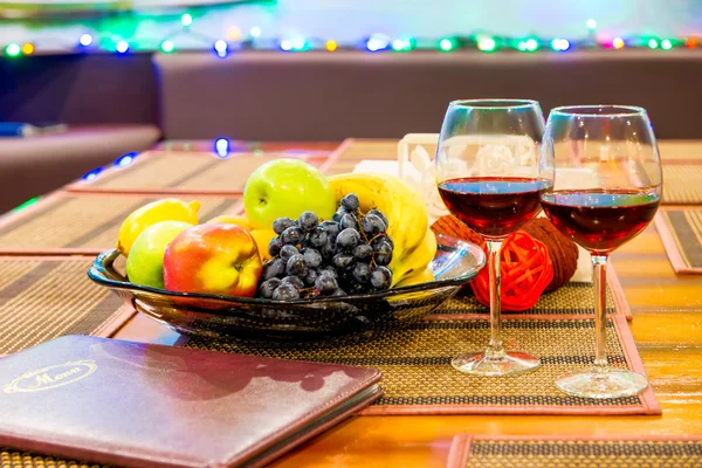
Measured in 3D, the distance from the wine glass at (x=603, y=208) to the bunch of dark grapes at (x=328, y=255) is 210 mm.
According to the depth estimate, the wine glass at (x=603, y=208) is 984 mm from the camera.
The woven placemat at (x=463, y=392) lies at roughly 995 mm from the camera.
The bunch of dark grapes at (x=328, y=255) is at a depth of 1038 mm.
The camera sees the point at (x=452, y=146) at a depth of 1042 mm.
